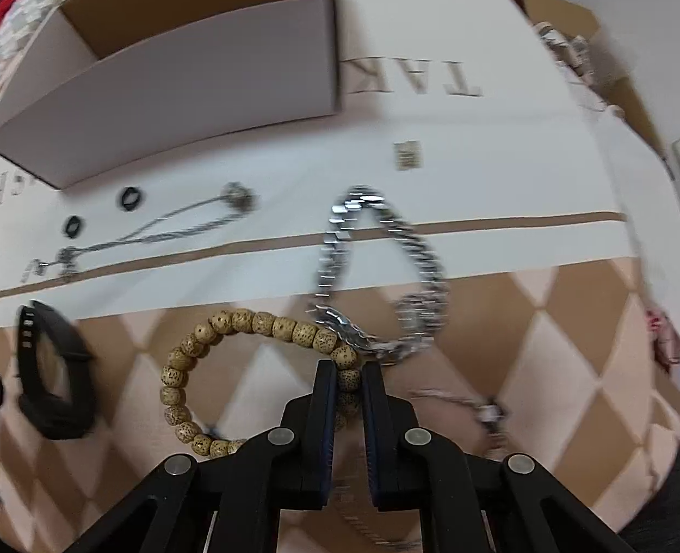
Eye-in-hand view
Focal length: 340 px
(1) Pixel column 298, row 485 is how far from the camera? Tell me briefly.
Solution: Approximately 65 millimeters.
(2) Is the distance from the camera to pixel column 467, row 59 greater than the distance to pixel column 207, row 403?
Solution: Yes
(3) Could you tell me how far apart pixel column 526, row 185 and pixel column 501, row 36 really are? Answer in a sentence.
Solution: It's about 118 millimeters.
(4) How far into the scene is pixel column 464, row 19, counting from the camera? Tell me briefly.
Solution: Looks like 162 millimeters.
